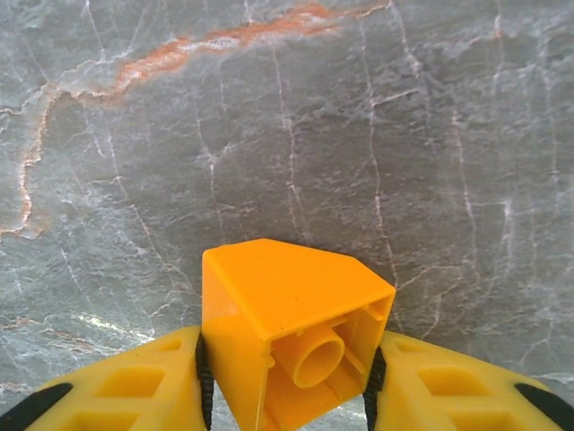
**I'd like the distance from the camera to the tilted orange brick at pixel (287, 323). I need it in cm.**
Depth: 6.4 cm.

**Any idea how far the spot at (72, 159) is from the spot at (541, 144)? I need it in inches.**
roughly 4.4 in

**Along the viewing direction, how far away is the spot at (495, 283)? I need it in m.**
Around 0.079 m.

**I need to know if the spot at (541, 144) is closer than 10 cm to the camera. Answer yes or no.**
Yes.

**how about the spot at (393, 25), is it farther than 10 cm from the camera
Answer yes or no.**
No.

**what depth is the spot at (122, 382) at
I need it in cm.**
About 6.9 cm.

